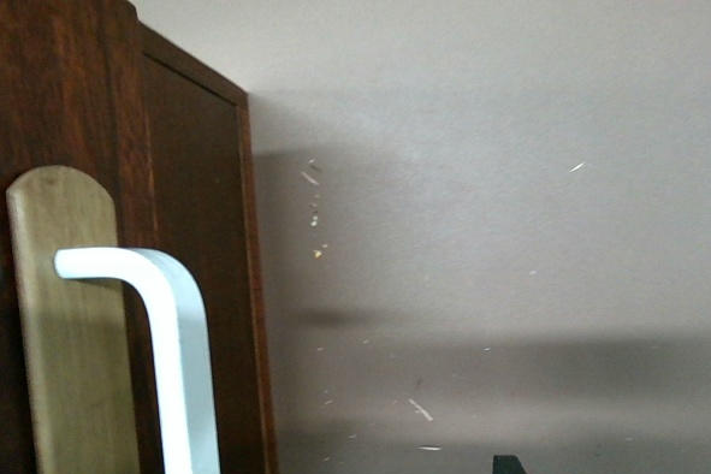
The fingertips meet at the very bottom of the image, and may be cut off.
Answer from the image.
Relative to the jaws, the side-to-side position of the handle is 4.2 centimeters to the left.
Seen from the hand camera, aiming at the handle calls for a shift up.
